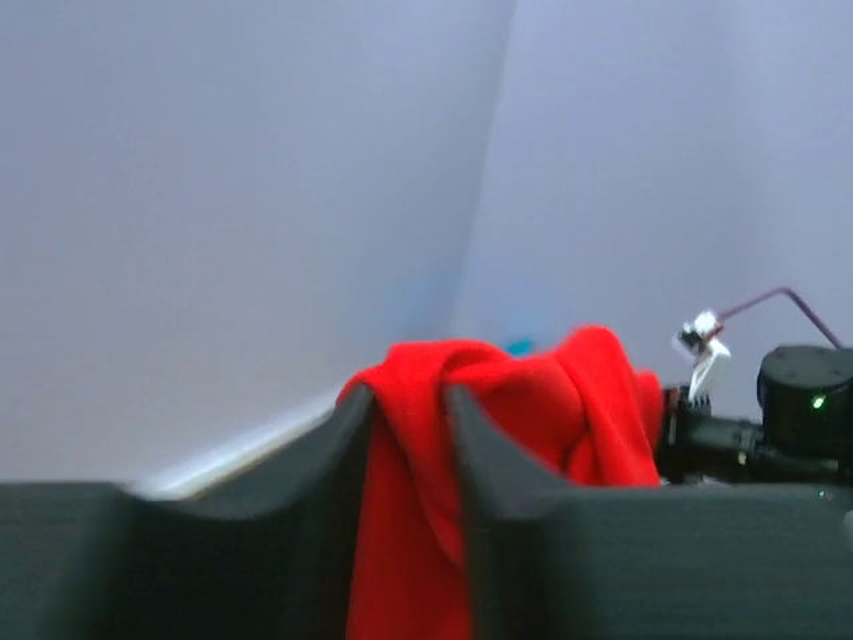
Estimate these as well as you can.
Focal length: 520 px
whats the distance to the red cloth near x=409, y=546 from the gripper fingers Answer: Distance is 4.1 cm.
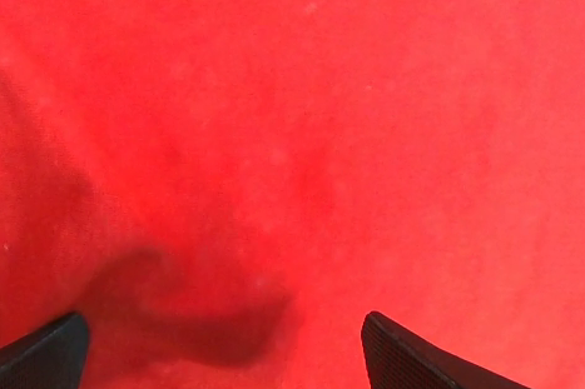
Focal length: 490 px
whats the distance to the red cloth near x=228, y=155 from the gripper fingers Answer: Distance is 5.1 cm.
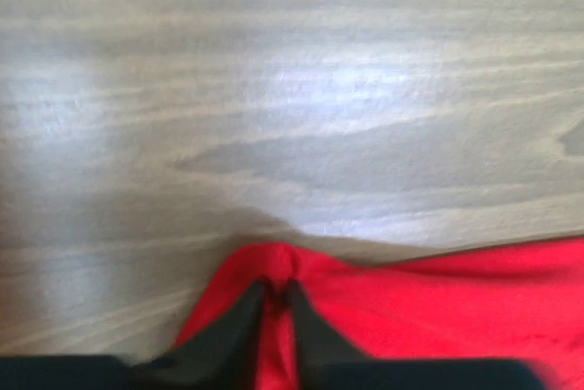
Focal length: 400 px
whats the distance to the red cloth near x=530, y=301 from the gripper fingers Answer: Distance is 15.3 cm.
